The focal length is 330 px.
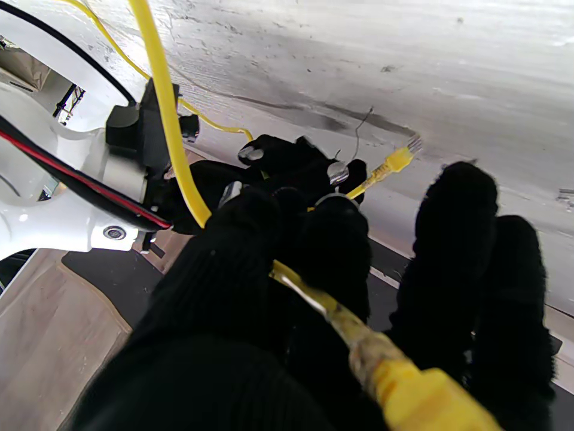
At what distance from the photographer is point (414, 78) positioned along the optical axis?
156 mm

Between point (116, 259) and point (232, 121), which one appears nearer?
point (232, 121)

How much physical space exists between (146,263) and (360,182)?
81.5cm

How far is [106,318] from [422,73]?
3.292 ft

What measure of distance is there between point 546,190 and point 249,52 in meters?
0.205

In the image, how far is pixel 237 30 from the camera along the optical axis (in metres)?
0.202

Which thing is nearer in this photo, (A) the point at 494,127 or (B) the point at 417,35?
(B) the point at 417,35

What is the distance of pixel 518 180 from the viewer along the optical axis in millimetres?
189

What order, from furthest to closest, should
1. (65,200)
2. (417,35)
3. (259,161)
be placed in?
1. (259,161)
2. (65,200)
3. (417,35)

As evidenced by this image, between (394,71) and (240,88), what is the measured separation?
167 mm

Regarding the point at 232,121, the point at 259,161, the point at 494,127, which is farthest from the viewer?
the point at 232,121

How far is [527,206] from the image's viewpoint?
0.214 m

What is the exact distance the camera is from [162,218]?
0.705 ft

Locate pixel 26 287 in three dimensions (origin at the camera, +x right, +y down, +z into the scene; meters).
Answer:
(-0.861, 0.237, 1.121)

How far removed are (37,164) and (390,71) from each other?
185mm

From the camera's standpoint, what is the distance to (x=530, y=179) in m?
0.182

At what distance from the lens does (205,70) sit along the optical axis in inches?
11.61

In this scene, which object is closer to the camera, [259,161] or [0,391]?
[259,161]

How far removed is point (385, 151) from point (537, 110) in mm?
125

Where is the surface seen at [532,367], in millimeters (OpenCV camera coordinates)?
(72, 44, 90)

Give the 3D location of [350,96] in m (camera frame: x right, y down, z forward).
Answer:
(0.040, -0.075, 0.204)

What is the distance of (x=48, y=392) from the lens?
925mm

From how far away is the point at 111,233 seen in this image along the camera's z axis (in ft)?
0.690
